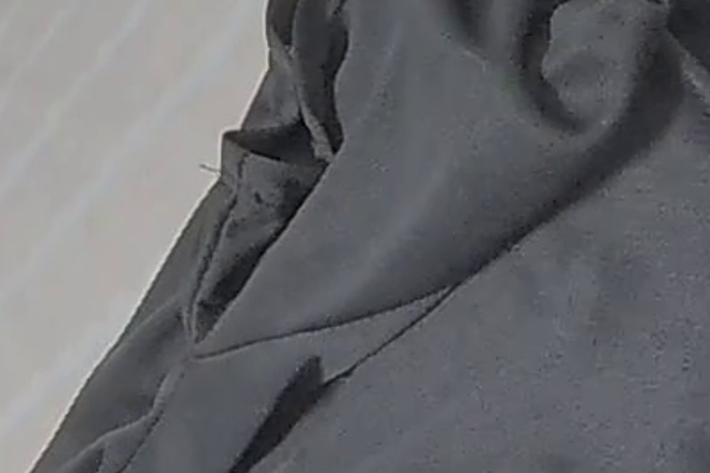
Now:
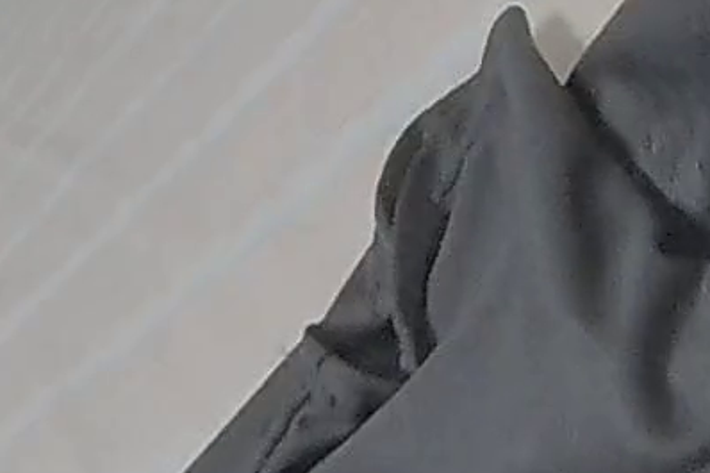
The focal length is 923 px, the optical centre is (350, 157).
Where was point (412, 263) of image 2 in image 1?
[314, 73]
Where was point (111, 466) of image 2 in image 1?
[60, 341]
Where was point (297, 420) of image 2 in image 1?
[226, 228]
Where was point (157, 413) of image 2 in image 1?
[97, 283]
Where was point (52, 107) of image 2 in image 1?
out of view
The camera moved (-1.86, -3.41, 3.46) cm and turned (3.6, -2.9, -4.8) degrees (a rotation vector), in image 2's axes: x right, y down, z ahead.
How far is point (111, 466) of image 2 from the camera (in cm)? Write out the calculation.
In image 1: (60, 341)
Lens distortion: too large to triangulate
Depth by eye ≈ 39.3 cm
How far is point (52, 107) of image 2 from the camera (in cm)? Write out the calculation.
In image 1: out of view, so can't triangulate
Depth by eye ≈ 66.7 cm
